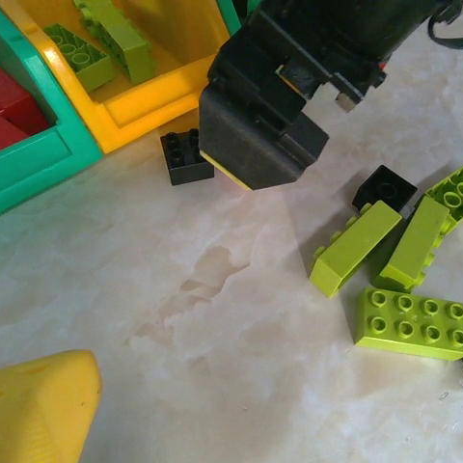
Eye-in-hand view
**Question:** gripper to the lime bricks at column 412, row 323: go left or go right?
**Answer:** right

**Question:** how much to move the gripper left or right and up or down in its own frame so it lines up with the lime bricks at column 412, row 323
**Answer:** 7.3 cm right, 7.2 cm down

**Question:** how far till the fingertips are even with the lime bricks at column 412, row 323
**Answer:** roughly 10.8 cm

